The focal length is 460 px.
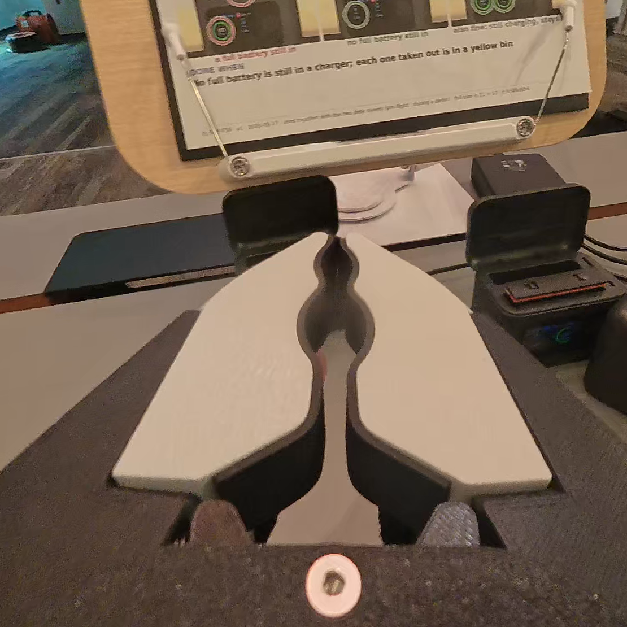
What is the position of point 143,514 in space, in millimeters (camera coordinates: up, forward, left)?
(-25, 63, 21)

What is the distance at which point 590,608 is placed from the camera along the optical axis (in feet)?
0.161

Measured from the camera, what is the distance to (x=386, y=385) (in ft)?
0.260

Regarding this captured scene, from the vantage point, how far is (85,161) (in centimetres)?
250.0

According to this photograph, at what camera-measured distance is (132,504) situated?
6.4 cm

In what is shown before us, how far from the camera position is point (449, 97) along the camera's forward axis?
288mm

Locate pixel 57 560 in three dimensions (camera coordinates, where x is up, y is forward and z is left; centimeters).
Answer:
(-2.9, 5.9, 3.0)

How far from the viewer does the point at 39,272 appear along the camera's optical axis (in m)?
0.411

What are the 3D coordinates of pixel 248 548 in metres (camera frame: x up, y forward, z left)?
(-0.026, 0.055, 0.007)

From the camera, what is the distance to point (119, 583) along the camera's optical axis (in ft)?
0.174

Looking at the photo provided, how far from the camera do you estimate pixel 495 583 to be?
0.051 m

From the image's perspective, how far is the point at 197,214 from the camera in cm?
46.7
